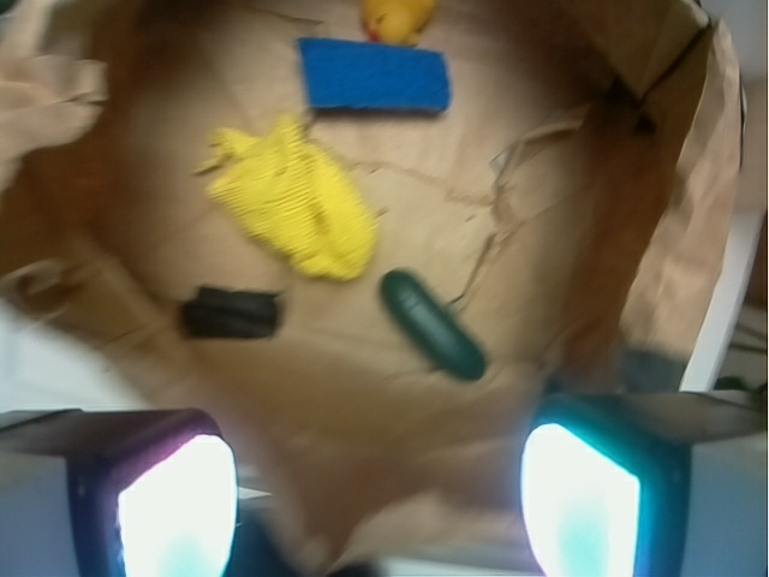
width of the yellow cloth, in millimeters? Number only.
Answer: 48
What length does the yellow cloth have, in millimeters? Number only.
Answer: 96
